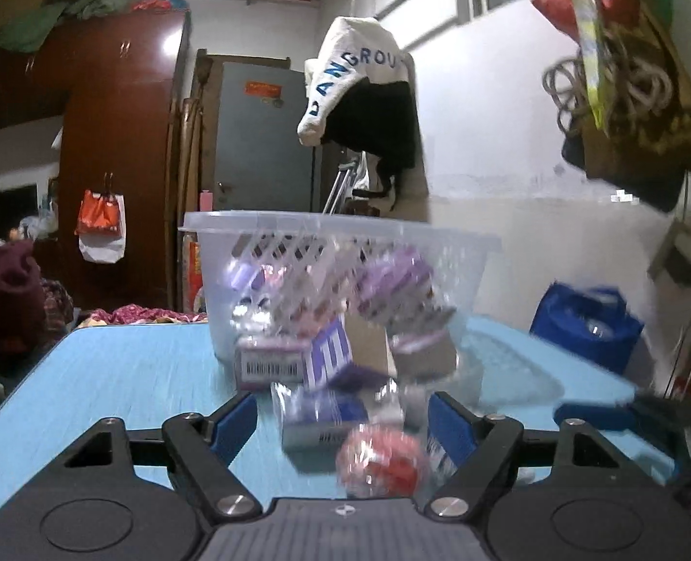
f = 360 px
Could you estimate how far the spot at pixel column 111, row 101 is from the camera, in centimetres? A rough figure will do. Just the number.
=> 179
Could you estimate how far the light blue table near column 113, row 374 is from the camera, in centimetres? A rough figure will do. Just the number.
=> 25
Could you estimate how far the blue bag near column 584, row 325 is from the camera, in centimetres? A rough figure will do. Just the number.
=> 64
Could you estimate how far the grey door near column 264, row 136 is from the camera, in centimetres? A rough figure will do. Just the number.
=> 253
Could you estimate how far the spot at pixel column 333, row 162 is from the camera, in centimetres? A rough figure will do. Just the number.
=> 257
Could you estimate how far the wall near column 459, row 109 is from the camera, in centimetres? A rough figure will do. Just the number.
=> 113
